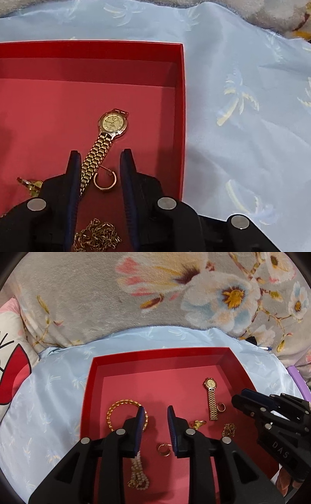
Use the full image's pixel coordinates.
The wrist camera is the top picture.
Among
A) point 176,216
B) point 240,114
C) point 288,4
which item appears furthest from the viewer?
point 288,4

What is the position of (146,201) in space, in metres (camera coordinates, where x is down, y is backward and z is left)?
(0.028, -0.088, 0.003)

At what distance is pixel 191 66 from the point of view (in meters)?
0.214

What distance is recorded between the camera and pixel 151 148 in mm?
181

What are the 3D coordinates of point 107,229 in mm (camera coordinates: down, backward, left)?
(69, -148, 28)

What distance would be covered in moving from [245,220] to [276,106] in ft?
0.478

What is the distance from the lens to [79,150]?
17.8cm

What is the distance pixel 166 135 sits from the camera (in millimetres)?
186

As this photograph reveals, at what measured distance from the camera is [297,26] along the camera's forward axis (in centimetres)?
25.4

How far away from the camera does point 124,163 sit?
0.377 ft

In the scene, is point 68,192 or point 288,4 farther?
point 288,4

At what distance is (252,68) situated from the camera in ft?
0.708

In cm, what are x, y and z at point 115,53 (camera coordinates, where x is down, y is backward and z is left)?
(-5.8, -18.3, 3.0)

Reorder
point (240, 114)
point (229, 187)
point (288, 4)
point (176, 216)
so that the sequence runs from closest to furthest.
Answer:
point (176, 216)
point (229, 187)
point (240, 114)
point (288, 4)

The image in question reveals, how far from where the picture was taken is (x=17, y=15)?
0.951 ft

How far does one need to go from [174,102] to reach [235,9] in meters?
0.150

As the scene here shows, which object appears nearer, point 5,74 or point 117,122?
point 117,122

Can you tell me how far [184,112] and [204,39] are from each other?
121 mm

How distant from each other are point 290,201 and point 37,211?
174mm

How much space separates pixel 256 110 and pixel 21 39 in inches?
11.00

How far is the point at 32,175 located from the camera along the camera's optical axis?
16.4 cm

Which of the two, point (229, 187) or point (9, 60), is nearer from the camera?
point (229, 187)

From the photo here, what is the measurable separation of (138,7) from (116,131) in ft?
0.543
